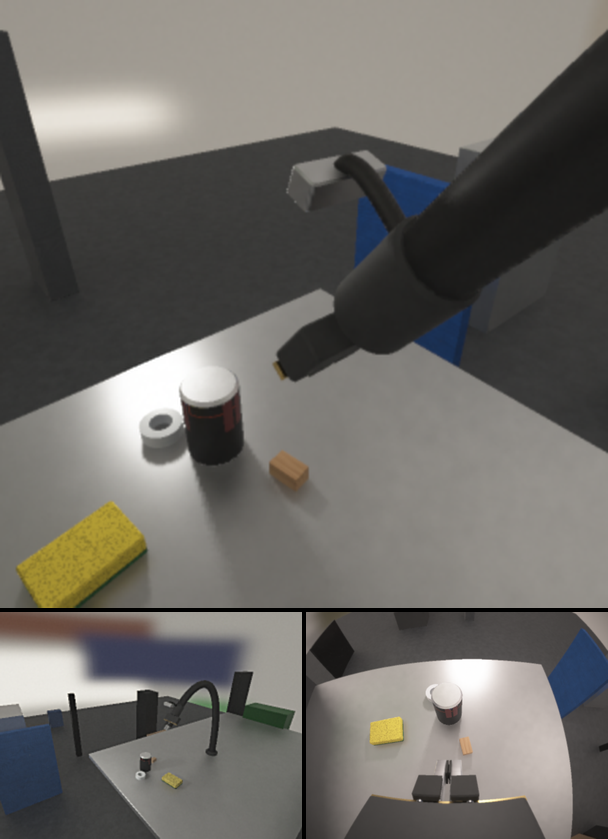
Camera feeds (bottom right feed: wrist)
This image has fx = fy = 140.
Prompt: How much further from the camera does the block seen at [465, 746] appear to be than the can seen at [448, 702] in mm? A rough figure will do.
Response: 55 mm.

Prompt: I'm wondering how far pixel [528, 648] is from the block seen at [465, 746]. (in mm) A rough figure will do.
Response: My estimate is 2158 mm.

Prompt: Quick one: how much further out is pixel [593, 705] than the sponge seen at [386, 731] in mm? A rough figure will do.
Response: By about 1024 mm.

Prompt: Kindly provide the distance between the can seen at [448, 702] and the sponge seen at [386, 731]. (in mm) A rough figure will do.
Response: I get 205 mm.

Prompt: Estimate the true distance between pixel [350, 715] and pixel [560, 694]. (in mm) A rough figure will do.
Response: I get 1812 mm.

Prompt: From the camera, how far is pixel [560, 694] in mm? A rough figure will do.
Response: The camera is 1311 mm from pixel [560, 694].

